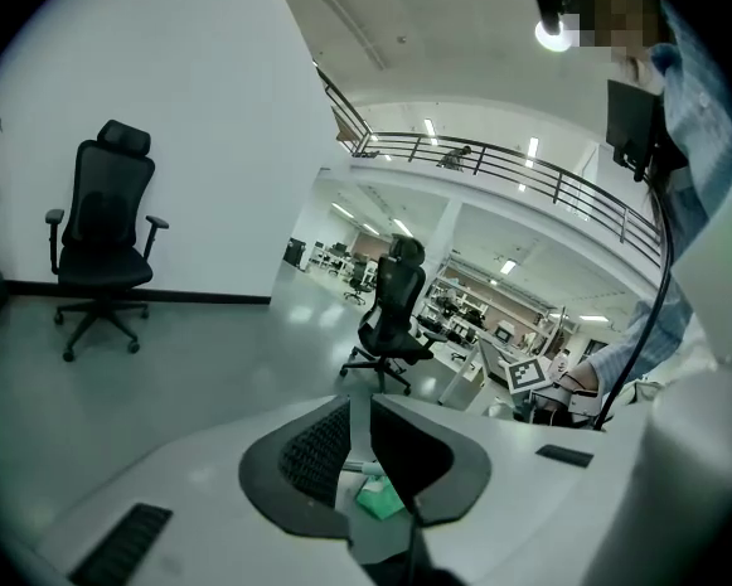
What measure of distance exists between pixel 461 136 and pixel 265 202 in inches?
145.79

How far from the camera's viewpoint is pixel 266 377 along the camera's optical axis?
3.454 ft

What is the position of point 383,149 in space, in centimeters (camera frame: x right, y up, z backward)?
(39.8, 305.7, -352.9)

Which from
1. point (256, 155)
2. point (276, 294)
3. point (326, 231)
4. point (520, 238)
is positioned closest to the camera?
point (256, 155)

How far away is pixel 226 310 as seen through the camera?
1.501 meters

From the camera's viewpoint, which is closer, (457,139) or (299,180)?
(299,180)

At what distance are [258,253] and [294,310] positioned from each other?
0.863 metres

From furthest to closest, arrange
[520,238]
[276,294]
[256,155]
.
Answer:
[520,238]
[276,294]
[256,155]

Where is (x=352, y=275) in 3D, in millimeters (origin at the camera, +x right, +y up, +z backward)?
(-367, 474, -5041)

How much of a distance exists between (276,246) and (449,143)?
3.622 metres

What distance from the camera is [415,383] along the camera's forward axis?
72.45 inches

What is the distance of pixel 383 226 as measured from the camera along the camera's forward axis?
503.7 centimetres

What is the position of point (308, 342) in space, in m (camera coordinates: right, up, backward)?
(-0.552, -0.469, -1.726)

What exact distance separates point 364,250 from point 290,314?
3516 mm

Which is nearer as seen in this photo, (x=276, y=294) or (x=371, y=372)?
(x=371, y=372)

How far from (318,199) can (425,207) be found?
8.757 ft

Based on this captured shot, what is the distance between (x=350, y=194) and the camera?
187.57 inches

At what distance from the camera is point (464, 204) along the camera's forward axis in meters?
2.704

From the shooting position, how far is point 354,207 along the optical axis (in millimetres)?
5024

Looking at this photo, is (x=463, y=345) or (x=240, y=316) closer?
(x=240, y=316)

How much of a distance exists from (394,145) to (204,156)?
3.740 metres

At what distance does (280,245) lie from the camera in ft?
5.953

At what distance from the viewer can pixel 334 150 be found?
3.231 metres
